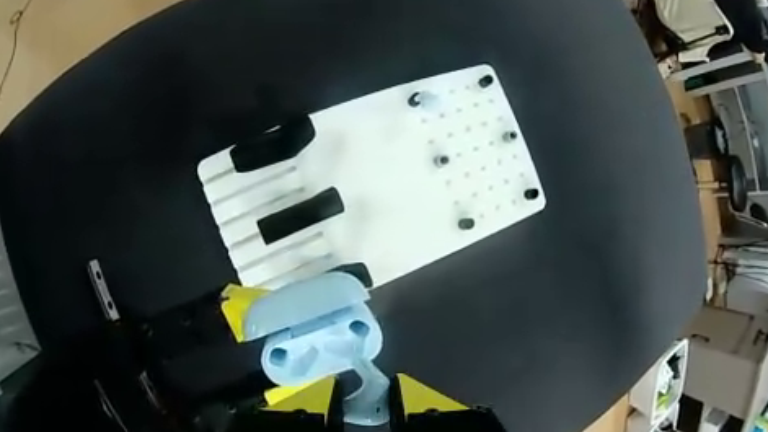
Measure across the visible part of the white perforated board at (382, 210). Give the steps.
Physical span ≈ 15.8 cm
Edge pixels: (339, 105), (408, 272)
Apparent span = √((408 - 339)² + (272 - 105)²) = 181 px
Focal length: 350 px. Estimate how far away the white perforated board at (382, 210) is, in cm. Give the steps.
Distance = focal length · physical span / apparent span = 350 · 15.8 / 181 = 30.6 cm
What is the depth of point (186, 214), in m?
0.263
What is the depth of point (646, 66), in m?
0.366
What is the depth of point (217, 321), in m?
0.127
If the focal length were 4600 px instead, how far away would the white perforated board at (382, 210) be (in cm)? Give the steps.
Distance = focal length · physical span / apparent span = 4600 · 15.8 / 181 = 401.5 cm
